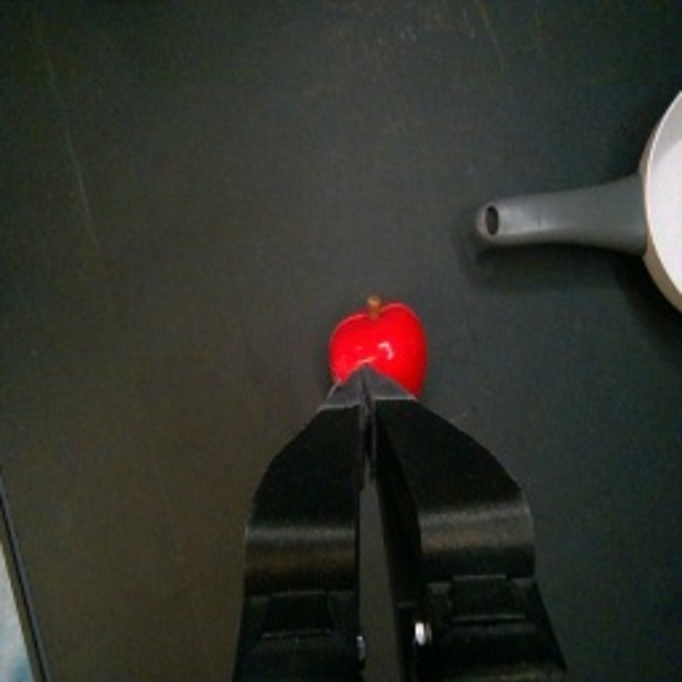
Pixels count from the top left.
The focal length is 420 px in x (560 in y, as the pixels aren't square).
distant one of the point at (x=504, y=222), the point at (x=219, y=294): point at (x=219, y=294)
distant one of the point at (x=265, y=560), the point at (x=534, y=265): point at (x=534, y=265)
depth at the point at (x=206, y=475) (centimetres): 26.1
